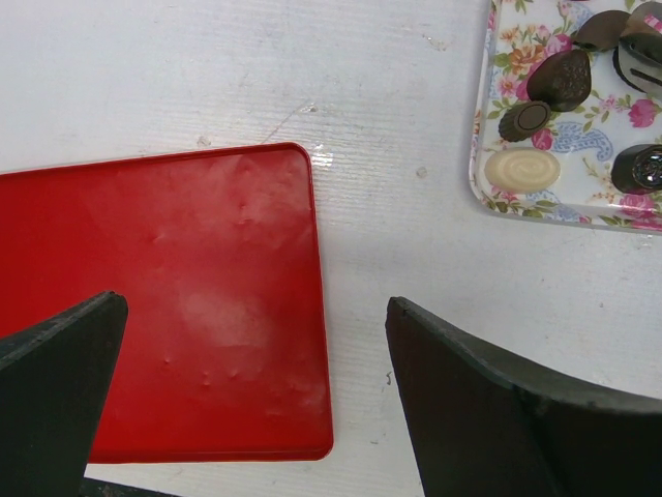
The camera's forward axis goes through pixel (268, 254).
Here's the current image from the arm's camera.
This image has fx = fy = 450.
I'm trying to figure out where the red lid is compared to the tips of the gripper fingers. Can you give me x, y, z in centimetres? The axes follow the camera: x right, y down, z forward. [-5.4, -3.2, 14.4]
